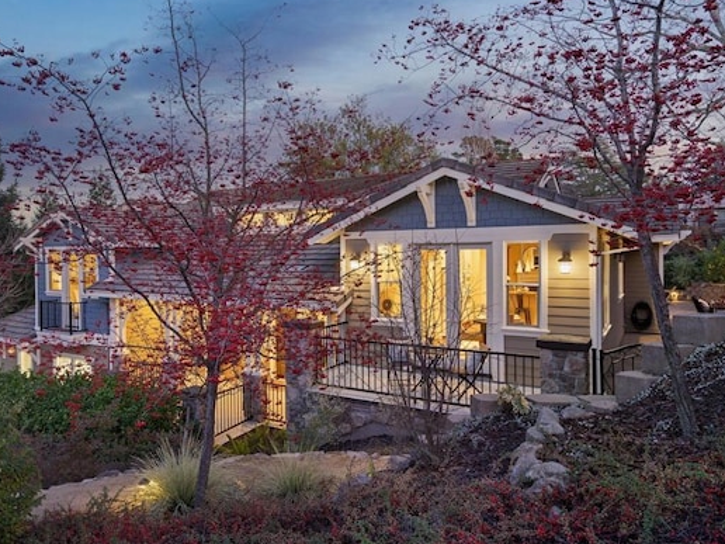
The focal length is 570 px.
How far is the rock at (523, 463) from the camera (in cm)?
411.7
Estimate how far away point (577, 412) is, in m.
5.461
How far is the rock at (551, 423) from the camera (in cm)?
487.9
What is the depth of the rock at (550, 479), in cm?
376.4
